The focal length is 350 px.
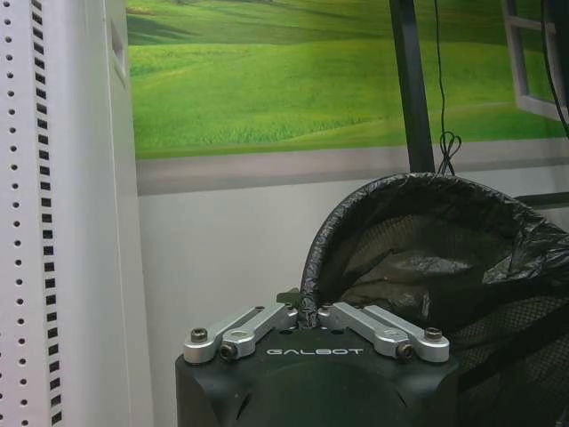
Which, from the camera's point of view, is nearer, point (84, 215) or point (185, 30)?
point (84, 215)

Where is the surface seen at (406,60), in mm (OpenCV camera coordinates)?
(270, -365, 793)

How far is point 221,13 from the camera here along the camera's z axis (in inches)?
33.67

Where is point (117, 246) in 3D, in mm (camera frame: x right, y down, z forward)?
(-204, 32, 418)

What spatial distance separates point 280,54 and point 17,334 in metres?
0.809

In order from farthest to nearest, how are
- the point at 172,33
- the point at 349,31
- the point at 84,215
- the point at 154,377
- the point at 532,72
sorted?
the point at 532,72 → the point at 349,31 → the point at 172,33 → the point at 154,377 → the point at 84,215

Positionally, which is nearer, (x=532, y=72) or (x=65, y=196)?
(x=65, y=196)

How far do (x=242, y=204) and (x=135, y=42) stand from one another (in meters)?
0.451

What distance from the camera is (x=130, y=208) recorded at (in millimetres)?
508

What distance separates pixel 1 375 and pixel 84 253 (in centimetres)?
11.0

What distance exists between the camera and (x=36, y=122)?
300mm

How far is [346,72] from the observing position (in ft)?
2.985

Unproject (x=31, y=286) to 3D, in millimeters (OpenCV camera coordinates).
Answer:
(-211, 54, 286)

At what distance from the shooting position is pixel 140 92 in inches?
31.50

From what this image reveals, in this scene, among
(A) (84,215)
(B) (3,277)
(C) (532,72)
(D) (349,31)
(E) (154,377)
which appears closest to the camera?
(B) (3,277)

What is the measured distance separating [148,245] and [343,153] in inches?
20.30

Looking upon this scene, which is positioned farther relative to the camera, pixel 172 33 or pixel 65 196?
pixel 172 33

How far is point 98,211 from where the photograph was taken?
350 mm

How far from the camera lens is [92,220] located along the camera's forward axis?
33.4cm

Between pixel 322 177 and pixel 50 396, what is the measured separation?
0.698 meters

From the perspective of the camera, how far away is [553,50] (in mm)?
1044

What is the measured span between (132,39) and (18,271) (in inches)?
27.86

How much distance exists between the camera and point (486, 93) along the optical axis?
99.4cm
